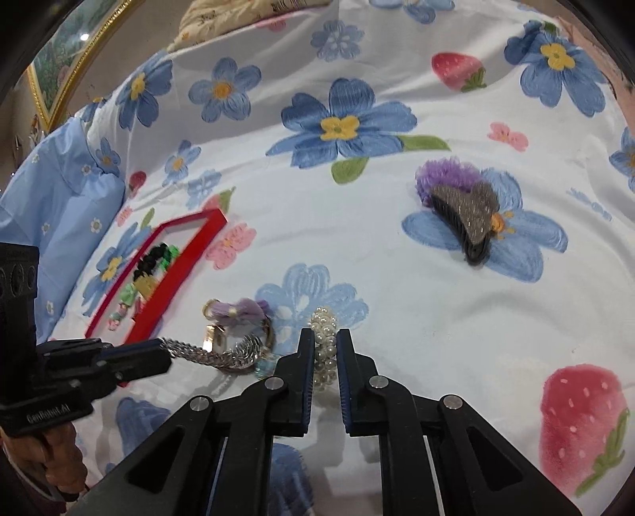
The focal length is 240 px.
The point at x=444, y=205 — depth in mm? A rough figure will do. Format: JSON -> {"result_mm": 205}
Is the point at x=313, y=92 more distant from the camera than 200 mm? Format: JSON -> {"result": true}
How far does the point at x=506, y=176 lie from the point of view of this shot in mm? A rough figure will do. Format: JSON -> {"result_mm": 220}
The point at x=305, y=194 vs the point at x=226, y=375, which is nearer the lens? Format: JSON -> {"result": "point at x=226, y=375"}
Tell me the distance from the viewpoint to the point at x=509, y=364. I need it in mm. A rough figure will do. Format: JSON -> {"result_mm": 118}
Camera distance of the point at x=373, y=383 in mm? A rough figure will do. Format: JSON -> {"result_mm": 77}
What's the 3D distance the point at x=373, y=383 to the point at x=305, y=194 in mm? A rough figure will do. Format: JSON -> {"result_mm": 274}
